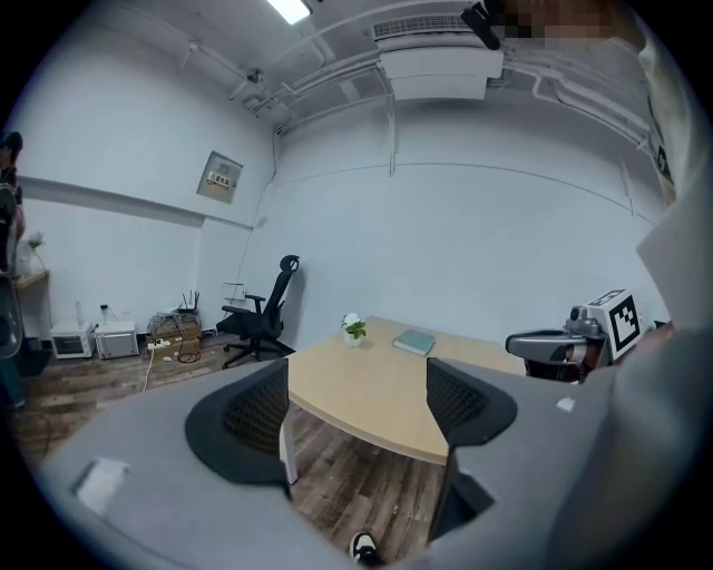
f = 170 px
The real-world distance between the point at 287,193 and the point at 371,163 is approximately 107.1 centimeters.
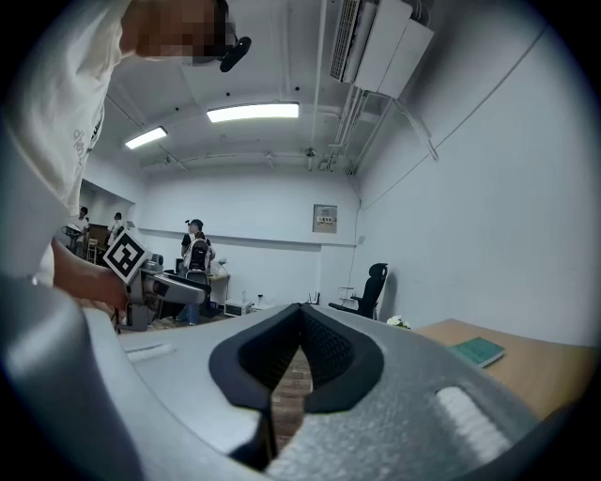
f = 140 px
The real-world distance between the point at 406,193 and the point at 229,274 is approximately 293.9 centimeters.
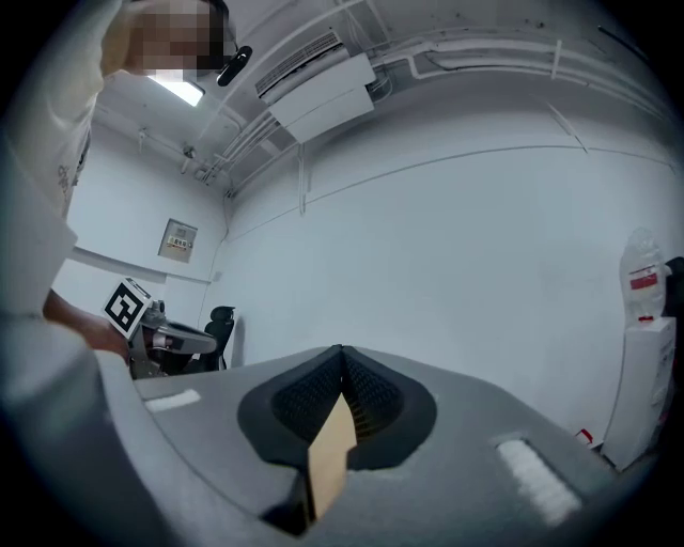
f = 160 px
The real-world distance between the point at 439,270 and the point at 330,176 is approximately 118.2 centimeters.
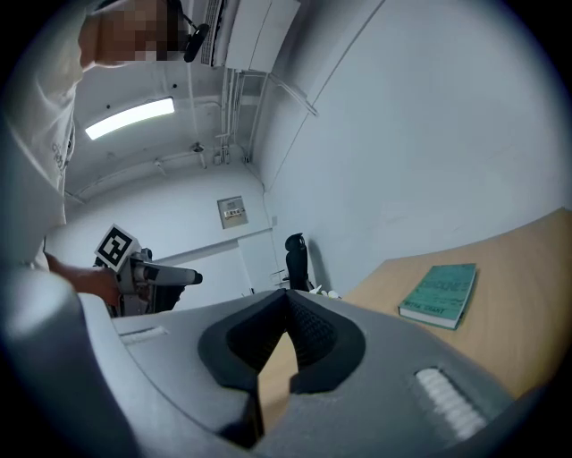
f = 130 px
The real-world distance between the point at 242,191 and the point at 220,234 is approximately 85.0 centimeters.
